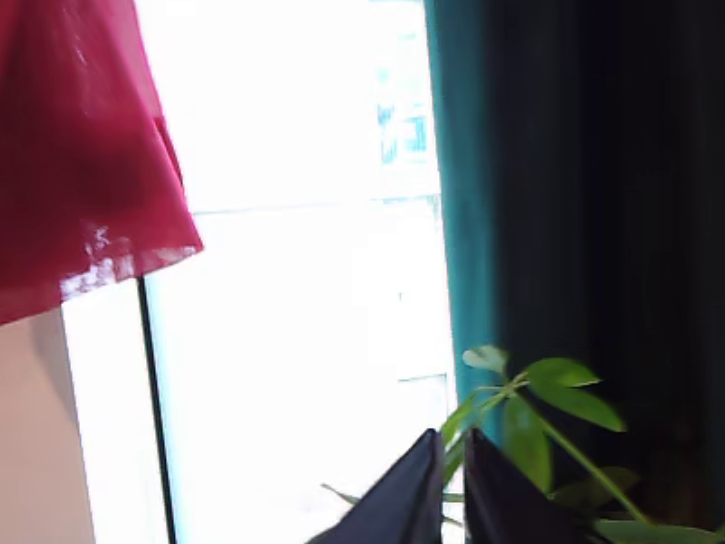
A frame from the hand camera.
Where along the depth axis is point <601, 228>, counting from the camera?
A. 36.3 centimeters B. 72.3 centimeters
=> A.
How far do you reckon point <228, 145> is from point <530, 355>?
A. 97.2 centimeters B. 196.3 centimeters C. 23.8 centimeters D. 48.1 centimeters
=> C.
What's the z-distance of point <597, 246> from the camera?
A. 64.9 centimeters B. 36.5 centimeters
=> B.
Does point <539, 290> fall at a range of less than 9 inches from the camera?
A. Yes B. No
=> B.
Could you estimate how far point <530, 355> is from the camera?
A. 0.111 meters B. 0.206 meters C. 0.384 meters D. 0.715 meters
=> C.
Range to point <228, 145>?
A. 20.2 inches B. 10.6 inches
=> A.
